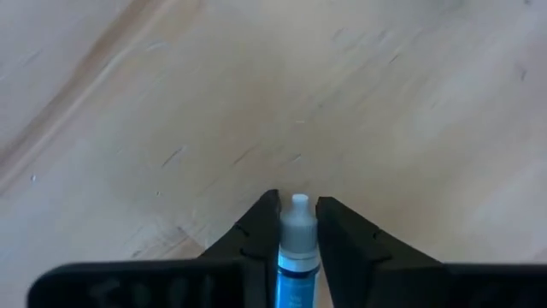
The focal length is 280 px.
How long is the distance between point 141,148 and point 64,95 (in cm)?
3.0

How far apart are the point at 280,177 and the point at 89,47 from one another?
7.8 cm

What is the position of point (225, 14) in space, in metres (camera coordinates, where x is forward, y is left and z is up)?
(0.090, 0.017, 0.047)

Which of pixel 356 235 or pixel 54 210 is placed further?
pixel 54 210

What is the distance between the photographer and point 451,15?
9.5 centimetres

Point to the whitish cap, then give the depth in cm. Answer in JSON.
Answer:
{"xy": [298, 213], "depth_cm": 9.9}

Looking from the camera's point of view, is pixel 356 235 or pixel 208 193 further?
pixel 208 193

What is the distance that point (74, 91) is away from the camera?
0.09 meters

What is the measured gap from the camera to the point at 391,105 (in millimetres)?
101

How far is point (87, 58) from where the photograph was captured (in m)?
0.09

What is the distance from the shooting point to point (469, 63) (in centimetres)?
10.0

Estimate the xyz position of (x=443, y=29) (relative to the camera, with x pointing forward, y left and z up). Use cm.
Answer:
(9.6, -5.9, 4.5)

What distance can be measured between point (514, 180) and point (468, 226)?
2.6 cm

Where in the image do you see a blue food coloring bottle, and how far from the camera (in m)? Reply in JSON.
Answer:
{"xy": [298, 262], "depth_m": 0.093}

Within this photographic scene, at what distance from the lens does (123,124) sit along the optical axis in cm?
9.6

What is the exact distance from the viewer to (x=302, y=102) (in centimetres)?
9.9

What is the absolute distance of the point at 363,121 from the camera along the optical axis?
102mm

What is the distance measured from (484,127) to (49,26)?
15.7 centimetres
